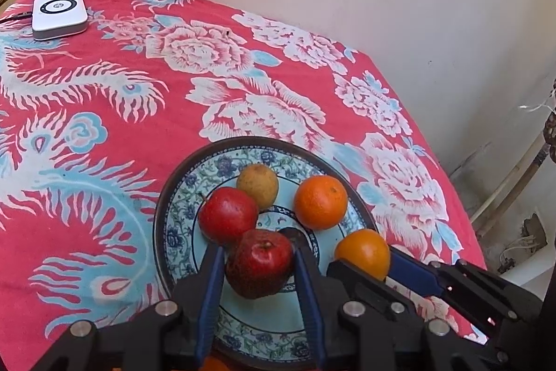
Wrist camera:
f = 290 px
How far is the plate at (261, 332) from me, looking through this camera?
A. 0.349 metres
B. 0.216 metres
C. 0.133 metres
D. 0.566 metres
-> C
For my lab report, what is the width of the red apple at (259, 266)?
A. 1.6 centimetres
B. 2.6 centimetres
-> B
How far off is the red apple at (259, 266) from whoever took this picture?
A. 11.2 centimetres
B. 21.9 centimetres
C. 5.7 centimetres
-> A
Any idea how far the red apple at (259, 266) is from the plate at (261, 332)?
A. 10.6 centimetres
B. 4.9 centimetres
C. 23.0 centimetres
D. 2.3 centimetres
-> B
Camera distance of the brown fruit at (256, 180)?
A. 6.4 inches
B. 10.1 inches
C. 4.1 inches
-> A
